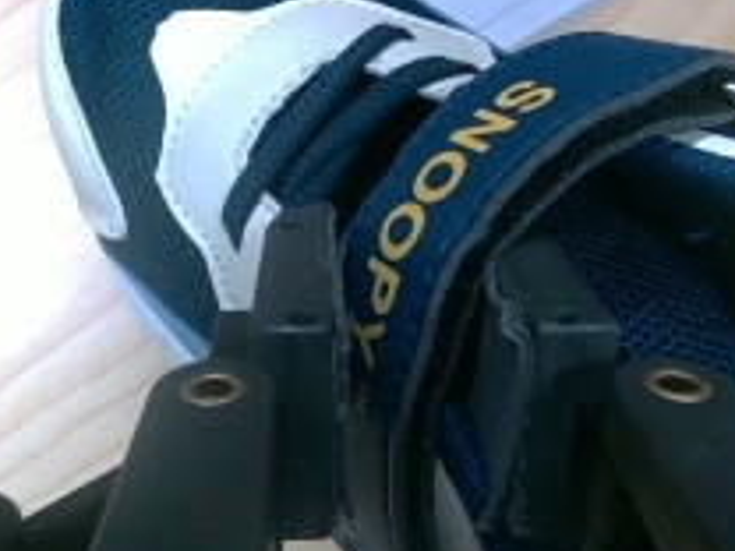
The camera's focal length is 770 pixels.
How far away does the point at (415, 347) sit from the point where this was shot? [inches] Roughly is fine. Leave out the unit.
4
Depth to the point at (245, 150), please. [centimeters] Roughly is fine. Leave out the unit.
14
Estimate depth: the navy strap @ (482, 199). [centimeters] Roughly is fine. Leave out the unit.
9
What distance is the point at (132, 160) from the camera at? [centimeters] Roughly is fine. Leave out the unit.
15
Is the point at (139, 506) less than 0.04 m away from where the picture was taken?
No.
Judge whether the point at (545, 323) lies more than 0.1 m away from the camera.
No.
